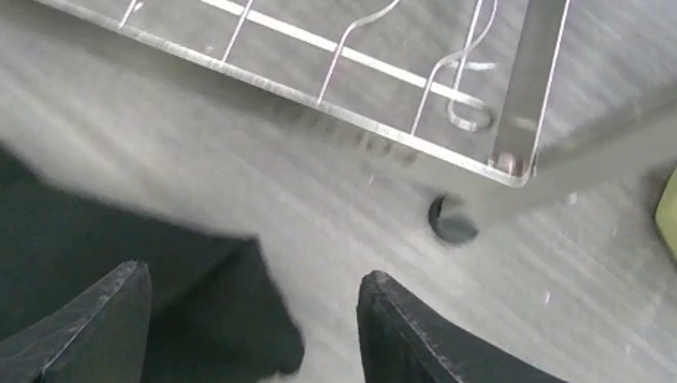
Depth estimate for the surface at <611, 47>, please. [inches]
Roughly 13.5 inches
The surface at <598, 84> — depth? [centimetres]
Roughly 33.4 centimetres
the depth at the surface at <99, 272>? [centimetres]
Roughly 19.4 centimetres
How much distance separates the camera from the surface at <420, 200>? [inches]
Roughly 11.5 inches
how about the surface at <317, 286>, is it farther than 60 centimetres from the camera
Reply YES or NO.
NO
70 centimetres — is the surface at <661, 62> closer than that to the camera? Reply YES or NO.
YES
